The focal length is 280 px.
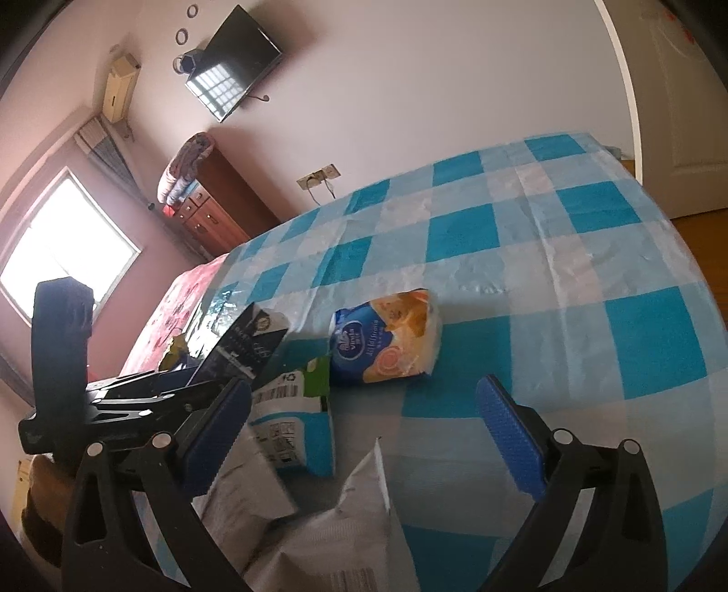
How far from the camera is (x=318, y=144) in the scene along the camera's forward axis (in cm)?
141.1

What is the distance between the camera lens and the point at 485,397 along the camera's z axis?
0.326 feet

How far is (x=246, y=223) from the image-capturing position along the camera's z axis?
76.16 inches

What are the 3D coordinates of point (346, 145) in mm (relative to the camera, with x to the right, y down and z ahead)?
(-113, -851, 1362)

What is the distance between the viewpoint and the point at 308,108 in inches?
47.88

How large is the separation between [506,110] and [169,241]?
9.842 feet

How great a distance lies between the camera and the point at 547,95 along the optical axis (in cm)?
73.1

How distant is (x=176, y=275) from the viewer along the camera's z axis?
94.96 inches

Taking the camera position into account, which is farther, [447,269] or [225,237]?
[225,237]

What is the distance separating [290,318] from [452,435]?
17.5cm

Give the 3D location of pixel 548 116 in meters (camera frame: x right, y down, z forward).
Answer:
(0.770, -0.781, 0.806)

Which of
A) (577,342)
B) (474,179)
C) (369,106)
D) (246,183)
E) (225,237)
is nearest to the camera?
(577,342)

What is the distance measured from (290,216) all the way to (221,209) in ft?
1.801

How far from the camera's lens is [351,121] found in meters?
1.225

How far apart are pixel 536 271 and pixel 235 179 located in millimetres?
2198

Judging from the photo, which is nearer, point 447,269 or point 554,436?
point 554,436

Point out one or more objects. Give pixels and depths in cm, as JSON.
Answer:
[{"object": "tissue pack", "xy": [387, 337], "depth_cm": 15.5}]

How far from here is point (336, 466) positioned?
0.134 m
